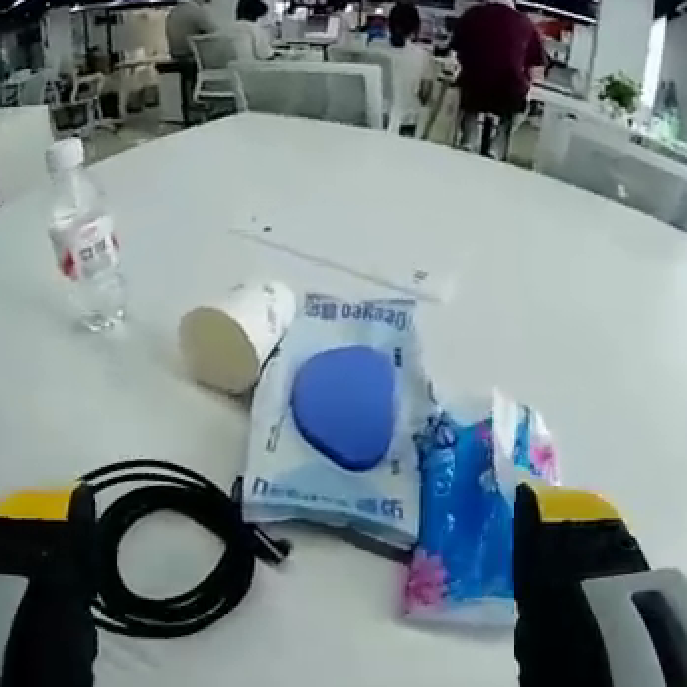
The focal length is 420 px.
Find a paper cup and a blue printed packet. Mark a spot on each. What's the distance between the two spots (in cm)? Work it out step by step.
Paper cup: at (237, 336), depth ≈ 29.3 cm
Blue printed packet: at (475, 505), depth ≈ 20.8 cm
Difference in the image plane ≈ 17.4 cm
Depth difference = 29.3 − 20.8 = 8.5 cm
Total distance = √(difference in the image plane² + depth difference²) = √(17.4² + 8.5²) = 19.4 cm
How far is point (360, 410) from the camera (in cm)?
29.0
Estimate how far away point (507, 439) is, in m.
0.21
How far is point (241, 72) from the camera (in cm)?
109.3
